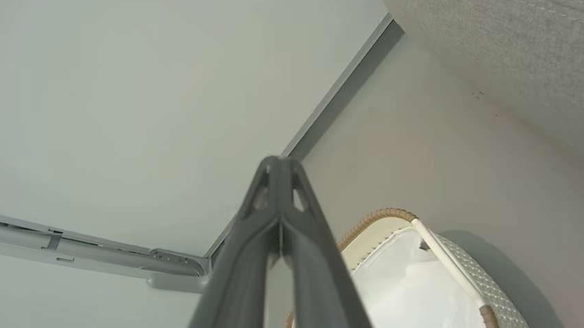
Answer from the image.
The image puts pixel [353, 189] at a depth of 72.5 cm.
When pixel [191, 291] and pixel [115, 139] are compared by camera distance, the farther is pixel [191, 291].
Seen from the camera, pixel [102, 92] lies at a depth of 64.6 cm.
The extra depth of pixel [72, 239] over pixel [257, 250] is 76.0 cm.
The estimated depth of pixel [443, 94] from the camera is 61.3 cm.
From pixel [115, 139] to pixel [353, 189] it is 52.5 cm.
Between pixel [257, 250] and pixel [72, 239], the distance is 95.4 cm.
